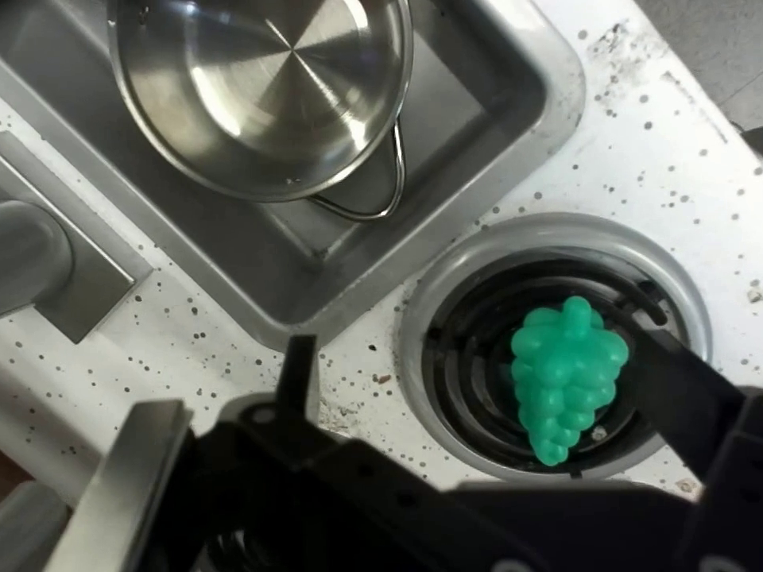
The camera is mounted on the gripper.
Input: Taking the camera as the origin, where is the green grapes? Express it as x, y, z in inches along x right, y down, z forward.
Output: (2.6, 1.2, 8.1)
